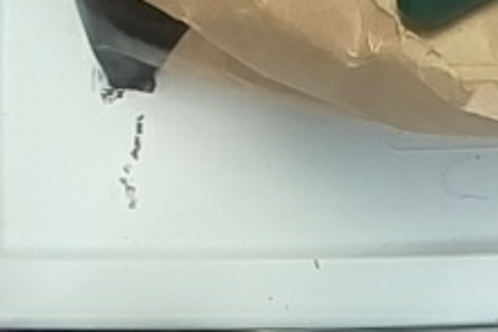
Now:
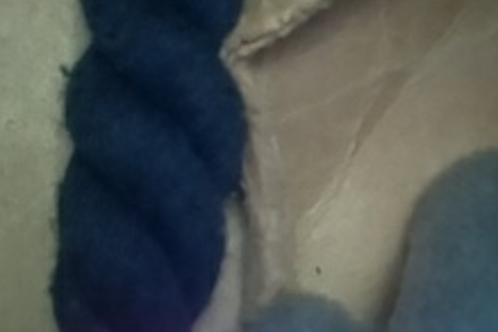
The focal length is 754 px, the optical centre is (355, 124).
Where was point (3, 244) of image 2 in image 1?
out of view
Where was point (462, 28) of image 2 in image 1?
out of view
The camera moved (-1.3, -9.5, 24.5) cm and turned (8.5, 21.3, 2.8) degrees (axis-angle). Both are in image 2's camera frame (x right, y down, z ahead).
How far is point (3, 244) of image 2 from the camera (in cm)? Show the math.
Same point in image 1: out of view, so can't triangulate
Depth by eye ≈ 7.4 cm
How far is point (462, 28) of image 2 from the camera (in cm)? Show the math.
Same point in image 1: out of view, so can't triangulate
Depth by eye ≈ 9.0 cm
